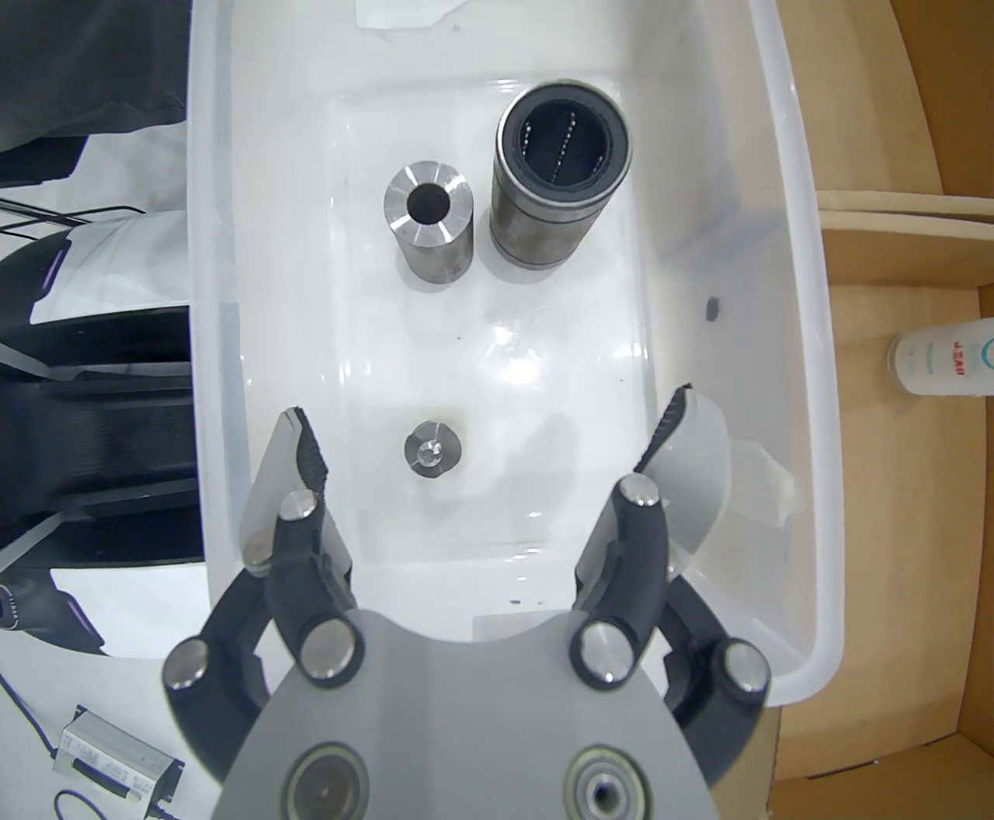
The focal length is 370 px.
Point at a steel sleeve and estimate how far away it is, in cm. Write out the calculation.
Location: (432, 222)
Edge pixels: (387, 222), (472, 222)
Span in pixels = 472 - 387 = 85 px
True span ≈ 3.6 cm
Distance = focal length · true span / span in pixels = 370 · 3.6 / 85 = 15.7 cm
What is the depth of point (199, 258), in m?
0.108
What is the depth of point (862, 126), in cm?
20.4
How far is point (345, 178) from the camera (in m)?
0.205
